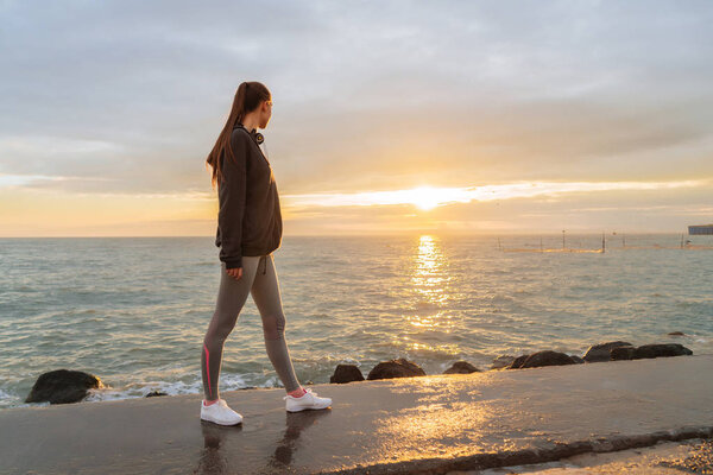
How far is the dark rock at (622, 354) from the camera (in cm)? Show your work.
Opposite edges: (610, 353), (634, 352)
True size ≈ 36.7 cm
Size in pixels = √((634 - 610)² + (353 - 352)²) = 24 px
Focal length ≈ 480 px
Distance from the camera = focal length · true size / size in pixels = 480 · 36.7 / 24 = 734.0 cm
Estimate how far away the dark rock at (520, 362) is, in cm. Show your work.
Opposite edges: (507, 368), (529, 355)
True size ≈ 42.8 cm
Size in pixels = √((529 - 507)² + (368 - 355)²) = 26 px
Distance from the camera = focal length · true size / size in pixels = 480 · 42.8 / 26 = 790.2 cm
